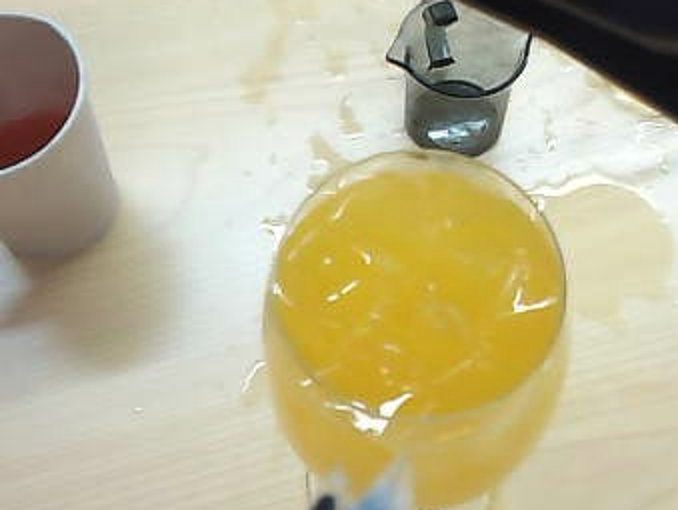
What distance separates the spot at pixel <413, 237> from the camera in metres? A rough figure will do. Roughly 0.20 m
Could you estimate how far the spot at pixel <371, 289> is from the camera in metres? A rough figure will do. Roughly 0.20 m
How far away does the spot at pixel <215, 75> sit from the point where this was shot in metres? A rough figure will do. Roughly 0.46 m
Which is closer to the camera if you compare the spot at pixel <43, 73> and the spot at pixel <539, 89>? The spot at pixel <43, 73>
